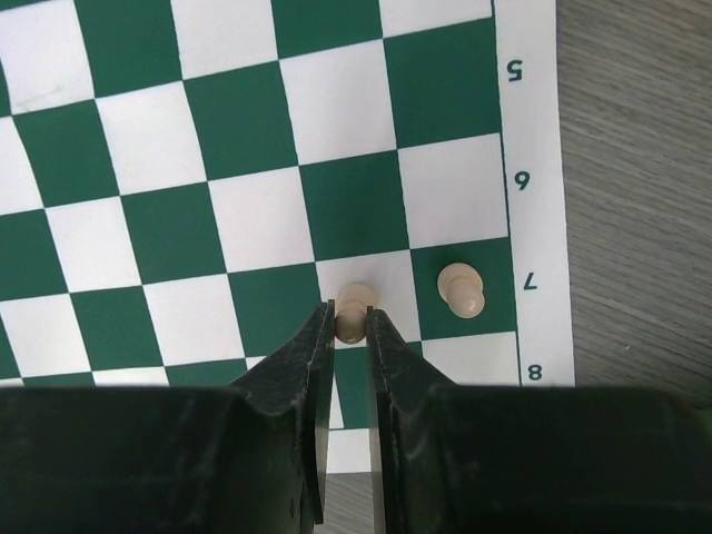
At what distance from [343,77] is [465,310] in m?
0.09

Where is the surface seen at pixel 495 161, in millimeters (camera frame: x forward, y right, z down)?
(153, 49, -37)

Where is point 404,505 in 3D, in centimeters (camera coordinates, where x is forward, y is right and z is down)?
(6.2, 0.7, 3.4)

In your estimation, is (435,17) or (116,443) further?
(435,17)

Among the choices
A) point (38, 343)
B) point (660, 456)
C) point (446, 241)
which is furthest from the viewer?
point (38, 343)

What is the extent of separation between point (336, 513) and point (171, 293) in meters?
0.12

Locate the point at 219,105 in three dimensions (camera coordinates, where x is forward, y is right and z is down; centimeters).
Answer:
(16.0, -5.1, -6.0)

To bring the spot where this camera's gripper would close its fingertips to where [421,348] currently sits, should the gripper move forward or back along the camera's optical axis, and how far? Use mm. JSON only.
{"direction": "forward", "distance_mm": 23}

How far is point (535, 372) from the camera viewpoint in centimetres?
16.9

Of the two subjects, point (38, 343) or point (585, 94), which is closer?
point (585, 94)

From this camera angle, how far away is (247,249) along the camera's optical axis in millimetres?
172

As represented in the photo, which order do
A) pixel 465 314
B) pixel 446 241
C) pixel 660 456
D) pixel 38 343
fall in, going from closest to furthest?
pixel 660 456 → pixel 465 314 → pixel 446 241 → pixel 38 343

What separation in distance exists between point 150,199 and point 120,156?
0.02 m

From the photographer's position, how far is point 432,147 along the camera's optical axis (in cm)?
15.5

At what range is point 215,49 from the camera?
15.6 centimetres

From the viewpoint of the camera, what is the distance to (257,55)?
0.15 meters

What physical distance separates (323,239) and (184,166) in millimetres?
61

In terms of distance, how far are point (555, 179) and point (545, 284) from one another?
38 mm

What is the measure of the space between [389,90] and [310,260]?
2.70 inches

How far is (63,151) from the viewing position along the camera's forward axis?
171 mm

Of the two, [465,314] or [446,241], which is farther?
[446,241]

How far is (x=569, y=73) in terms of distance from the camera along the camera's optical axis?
0.14m

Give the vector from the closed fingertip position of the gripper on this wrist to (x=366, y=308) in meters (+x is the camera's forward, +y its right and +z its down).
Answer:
(0.001, 0.006, -0.003)

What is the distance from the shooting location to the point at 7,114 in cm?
17.1

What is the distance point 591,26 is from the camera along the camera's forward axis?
5.55 inches

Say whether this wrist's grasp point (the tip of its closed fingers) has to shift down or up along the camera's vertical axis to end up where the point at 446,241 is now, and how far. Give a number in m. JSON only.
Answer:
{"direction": "up", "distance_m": 0.027}

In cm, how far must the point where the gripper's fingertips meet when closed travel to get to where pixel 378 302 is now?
2.4
